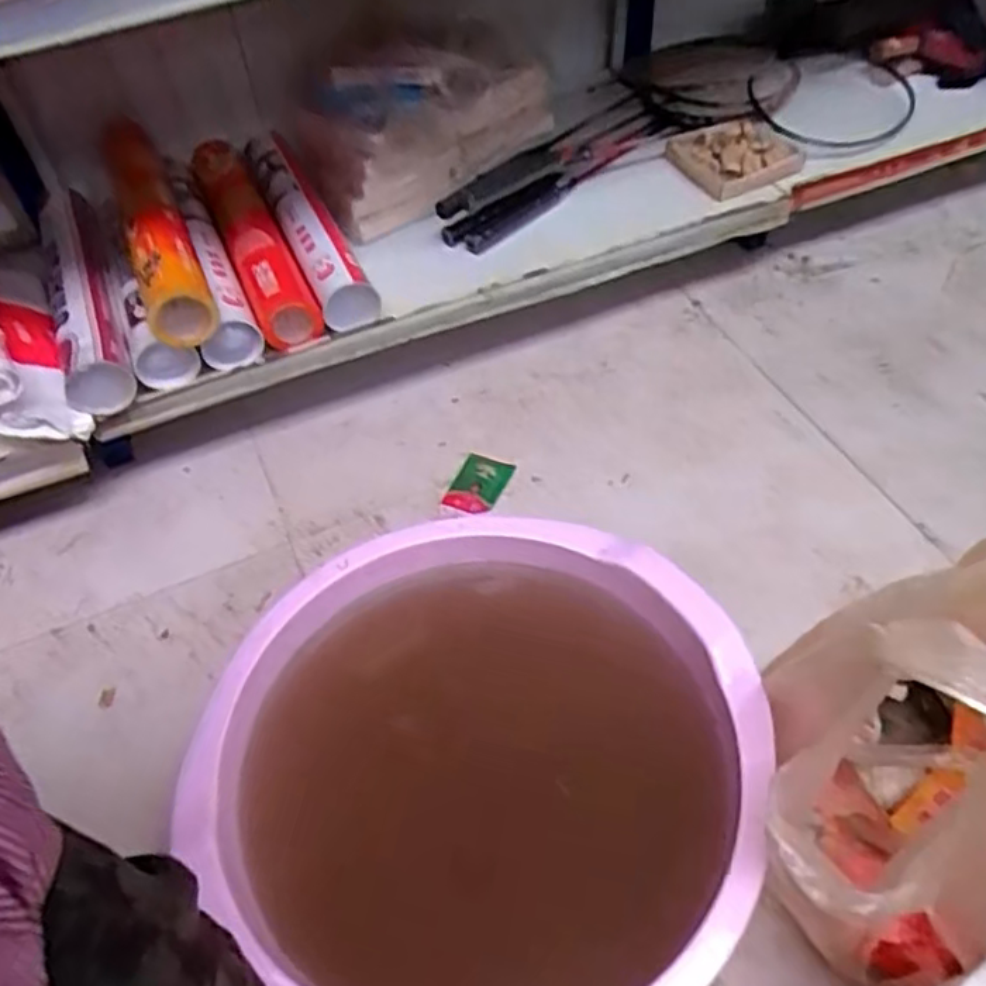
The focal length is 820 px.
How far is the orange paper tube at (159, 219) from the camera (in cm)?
86.9
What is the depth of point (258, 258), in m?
0.914
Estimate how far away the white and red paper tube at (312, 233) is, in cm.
93.3
